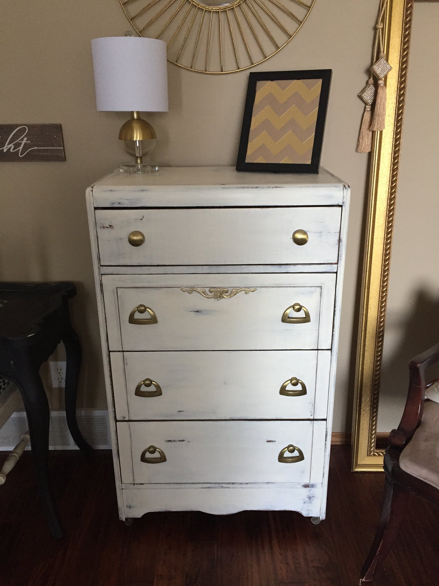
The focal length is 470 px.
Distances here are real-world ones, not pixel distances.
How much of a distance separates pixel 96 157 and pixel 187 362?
2.79ft

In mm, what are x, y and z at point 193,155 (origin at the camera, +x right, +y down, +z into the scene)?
(-99, -513, 1745)

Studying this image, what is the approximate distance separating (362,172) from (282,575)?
1.44 metres

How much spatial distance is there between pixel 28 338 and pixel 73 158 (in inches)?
28.5

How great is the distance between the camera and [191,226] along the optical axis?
4.39ft

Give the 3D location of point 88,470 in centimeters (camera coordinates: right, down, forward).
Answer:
(-56, 76, 199)

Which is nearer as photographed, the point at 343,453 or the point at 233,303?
the point at 233,303

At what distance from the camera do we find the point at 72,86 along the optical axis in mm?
1669

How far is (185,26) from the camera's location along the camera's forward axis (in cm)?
162

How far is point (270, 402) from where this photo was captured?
1.54 metres

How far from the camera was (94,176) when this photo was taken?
177cm

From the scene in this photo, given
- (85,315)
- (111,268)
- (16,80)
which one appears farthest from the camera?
(85,315)

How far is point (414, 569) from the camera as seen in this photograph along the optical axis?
5.04ft

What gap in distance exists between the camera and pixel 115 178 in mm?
1451

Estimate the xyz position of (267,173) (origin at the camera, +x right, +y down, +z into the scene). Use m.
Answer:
(0.16, -0.40, 1.57)

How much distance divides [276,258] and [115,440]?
32.3 inches

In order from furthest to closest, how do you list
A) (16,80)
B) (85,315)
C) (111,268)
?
(85,315), (16,80), (111,268)

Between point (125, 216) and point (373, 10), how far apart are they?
1.10 m

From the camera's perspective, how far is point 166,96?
1.51 m

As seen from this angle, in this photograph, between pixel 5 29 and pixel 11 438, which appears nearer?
pixel 5 29

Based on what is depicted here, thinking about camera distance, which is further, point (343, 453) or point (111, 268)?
point (343, 453)

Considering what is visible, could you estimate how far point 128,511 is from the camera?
1.68m

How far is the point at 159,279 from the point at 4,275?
883mm
